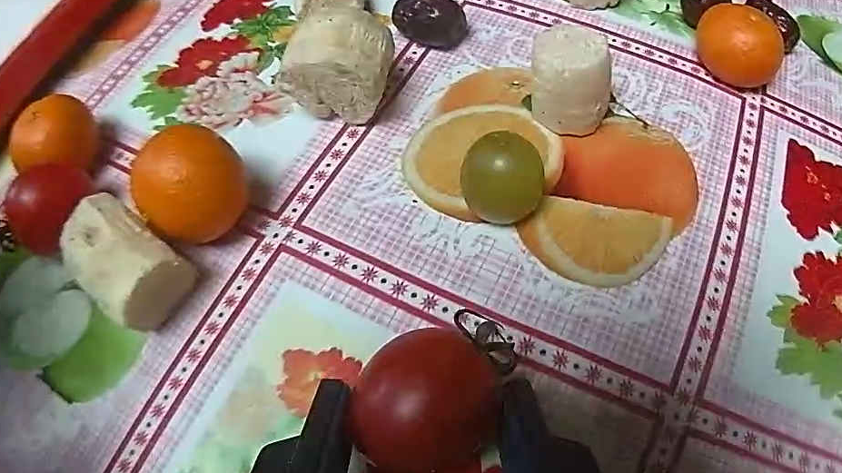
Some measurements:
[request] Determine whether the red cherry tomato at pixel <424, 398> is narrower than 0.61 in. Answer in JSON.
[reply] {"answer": false}
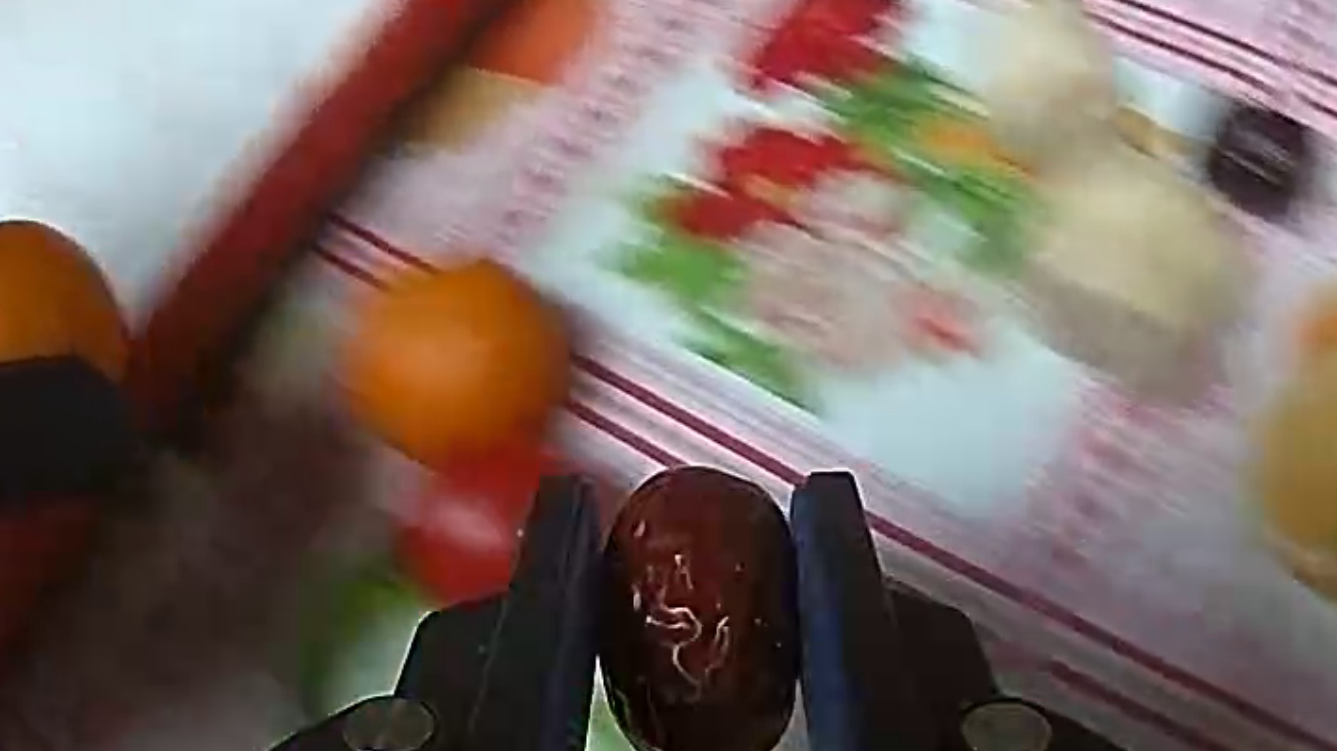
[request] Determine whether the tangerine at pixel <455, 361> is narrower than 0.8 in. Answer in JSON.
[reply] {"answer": false}
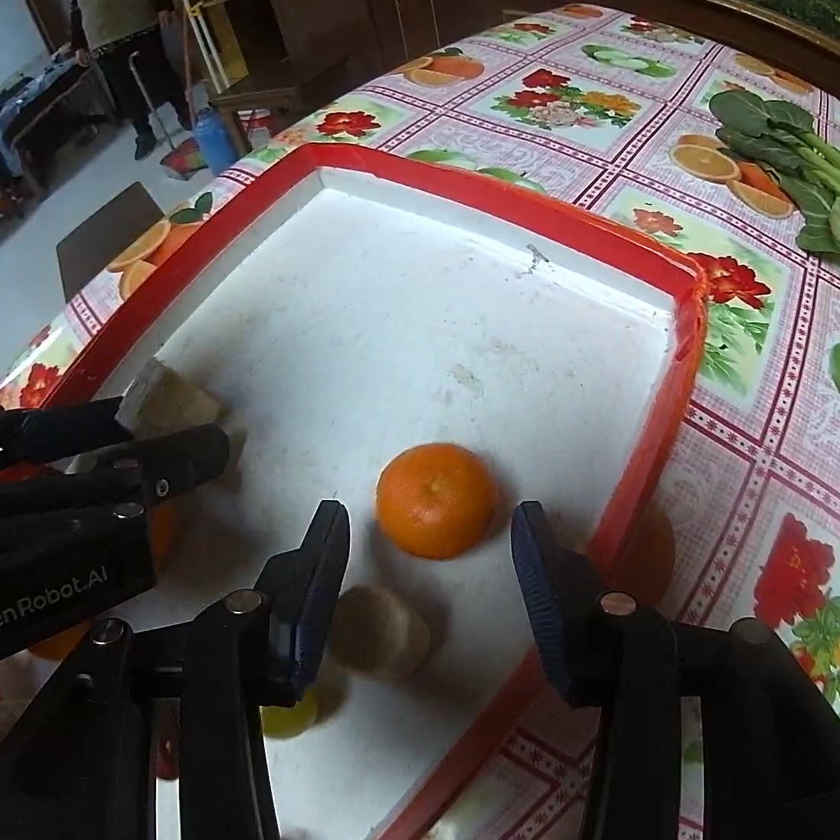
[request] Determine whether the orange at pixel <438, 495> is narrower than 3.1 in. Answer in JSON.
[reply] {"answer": true}
